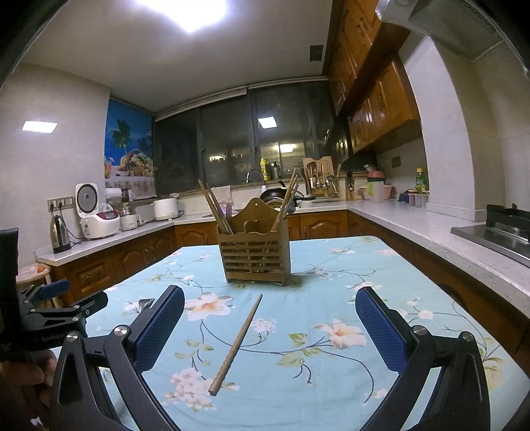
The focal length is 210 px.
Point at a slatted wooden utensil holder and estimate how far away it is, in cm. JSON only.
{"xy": [252, 256], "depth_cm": 42.5}
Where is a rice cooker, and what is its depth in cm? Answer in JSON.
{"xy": [166, 210], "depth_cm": 182.1}
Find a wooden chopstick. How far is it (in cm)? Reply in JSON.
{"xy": [214, 388], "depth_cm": 16.3}
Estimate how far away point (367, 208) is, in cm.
109.8
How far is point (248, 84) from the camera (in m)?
1.933
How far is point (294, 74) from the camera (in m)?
1.781
